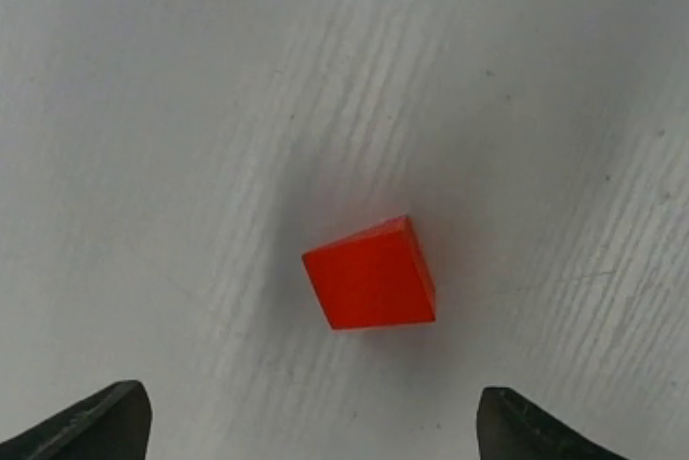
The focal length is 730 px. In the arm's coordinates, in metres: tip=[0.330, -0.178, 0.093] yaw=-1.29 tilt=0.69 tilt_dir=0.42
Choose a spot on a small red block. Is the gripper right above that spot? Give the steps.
Small red block: pixel (369, 278)
Spot straight below the gripper: (347, 332)
Gap right in the picture ≈ 0.007 m
Gap up in the picture ≈ 0.018 m
Picture right, in the arm's axes = (cos(yaw), sin(yaw)) = (cos(-1.29), sin(-1.29)) = (0.277, -0.961)
Picture up, in the arm's axes = (-sin(yaw), cos(yaw)) = (0.961, 0.277)
Move = gap right * picture right + gap up * picture up = 0.007 * (0.277, -0.961) + 0.018 * (0.961, 0.277) = (0.019, -0.002) m
Goal = tip + move = (0.330, -0.178) + (0.019, -0.002) = (0.349, -0.180) m
Length of the move = sqrt(0.019^2 + (-0.002)^2) = 0.019 m
Lined up (within 0.02 m)? 0.019 < 0.02, so yes
